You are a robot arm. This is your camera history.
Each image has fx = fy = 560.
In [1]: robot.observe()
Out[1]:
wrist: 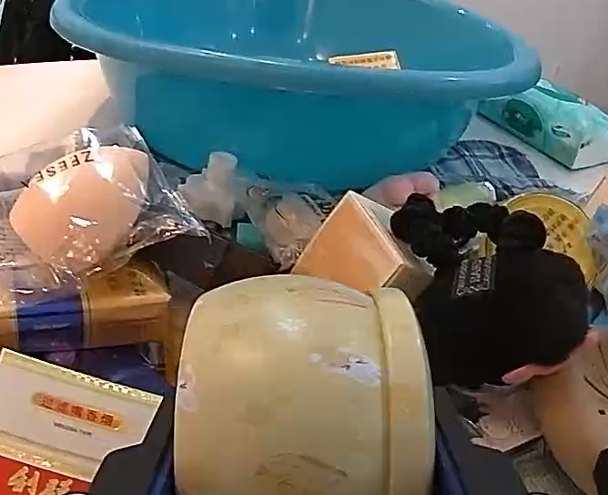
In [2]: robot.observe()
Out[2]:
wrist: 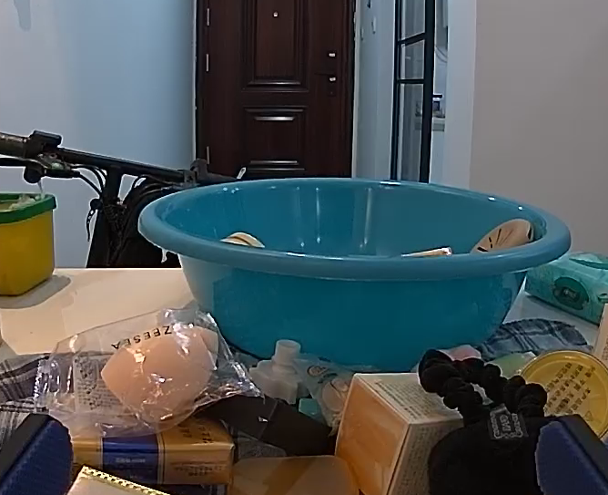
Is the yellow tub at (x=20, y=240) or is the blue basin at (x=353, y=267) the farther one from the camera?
yellow tub
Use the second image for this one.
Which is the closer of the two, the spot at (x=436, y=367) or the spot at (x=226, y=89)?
spot at (x=436, y=367)
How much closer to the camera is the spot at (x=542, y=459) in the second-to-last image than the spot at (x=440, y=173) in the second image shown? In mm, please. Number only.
2182
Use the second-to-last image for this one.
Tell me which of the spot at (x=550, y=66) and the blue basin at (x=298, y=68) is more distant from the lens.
spot at (x=550, y=66)
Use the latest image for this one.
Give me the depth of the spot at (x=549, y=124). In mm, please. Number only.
1577
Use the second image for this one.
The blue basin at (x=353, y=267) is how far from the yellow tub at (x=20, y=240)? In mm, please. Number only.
358
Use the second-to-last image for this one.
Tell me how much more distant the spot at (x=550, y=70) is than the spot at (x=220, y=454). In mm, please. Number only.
1603
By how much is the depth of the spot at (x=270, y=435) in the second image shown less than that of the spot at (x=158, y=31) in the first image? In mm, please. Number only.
206
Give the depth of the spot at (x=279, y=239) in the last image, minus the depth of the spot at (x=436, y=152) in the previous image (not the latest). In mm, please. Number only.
235
